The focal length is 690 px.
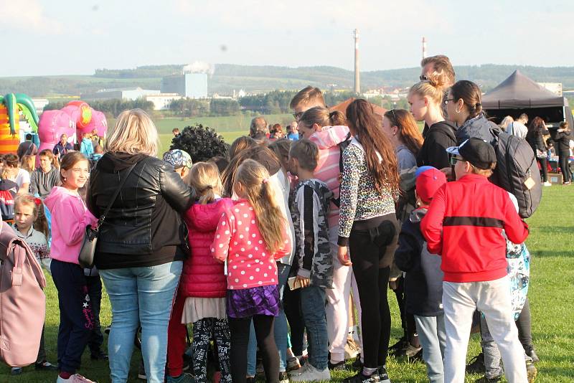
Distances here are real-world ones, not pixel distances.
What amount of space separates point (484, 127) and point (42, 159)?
803 centimetres

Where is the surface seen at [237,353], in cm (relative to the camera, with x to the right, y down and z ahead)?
(-31, 101, 429)

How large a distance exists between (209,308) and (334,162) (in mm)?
1385

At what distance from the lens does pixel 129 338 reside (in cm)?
430

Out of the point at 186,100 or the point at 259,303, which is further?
the point at 186,100

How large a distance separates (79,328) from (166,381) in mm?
730

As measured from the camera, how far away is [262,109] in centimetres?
6981

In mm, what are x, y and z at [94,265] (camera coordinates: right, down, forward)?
(-1243, 479, 4449)

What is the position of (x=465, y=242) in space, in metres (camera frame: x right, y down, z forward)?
(0.99, 0.29, 3.83)

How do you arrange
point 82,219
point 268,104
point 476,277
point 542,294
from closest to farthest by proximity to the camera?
point 476,277 → point 82,219 → point 542,294 → point 268,104

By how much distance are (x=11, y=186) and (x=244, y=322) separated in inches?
217

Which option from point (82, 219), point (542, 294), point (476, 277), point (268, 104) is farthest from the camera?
point (268, 104)

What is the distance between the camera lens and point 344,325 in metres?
5.04

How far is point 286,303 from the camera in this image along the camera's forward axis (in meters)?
5.11

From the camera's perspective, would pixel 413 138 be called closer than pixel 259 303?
No

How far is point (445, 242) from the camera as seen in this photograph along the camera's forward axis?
12.7ft

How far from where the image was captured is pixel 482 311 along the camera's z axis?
3920 millimetres

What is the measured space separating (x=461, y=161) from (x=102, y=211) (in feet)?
7.03

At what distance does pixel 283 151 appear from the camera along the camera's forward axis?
17.7 feet

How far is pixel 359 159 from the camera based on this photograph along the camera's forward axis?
177 inches

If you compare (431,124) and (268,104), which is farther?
(268,104)

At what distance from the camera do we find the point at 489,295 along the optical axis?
3842mm

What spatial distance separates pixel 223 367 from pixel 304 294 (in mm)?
782
